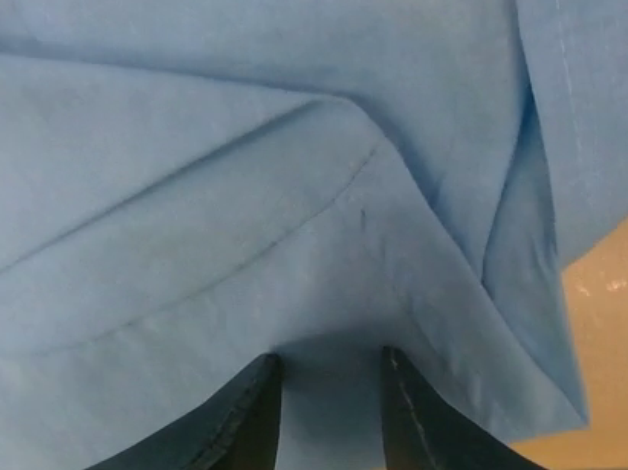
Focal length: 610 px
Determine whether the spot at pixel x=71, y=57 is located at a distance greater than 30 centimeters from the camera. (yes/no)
no
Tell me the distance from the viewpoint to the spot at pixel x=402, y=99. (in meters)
0.128 meters
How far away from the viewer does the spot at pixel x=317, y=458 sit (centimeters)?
15.9 centimeters
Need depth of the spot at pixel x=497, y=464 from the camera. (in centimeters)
7.5 centimeters
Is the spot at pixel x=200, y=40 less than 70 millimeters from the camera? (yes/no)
no
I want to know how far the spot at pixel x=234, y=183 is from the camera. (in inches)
5.4 inches
